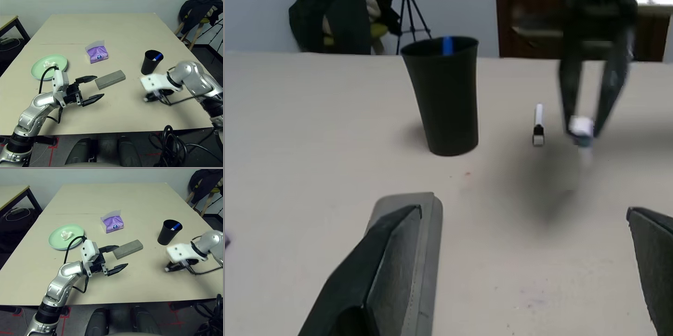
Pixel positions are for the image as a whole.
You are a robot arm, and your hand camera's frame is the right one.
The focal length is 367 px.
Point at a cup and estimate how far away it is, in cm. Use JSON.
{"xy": [439, 91], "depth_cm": 36.8}
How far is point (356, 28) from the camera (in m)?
1.565
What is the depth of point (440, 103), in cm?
37.7
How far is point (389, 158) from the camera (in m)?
0.425
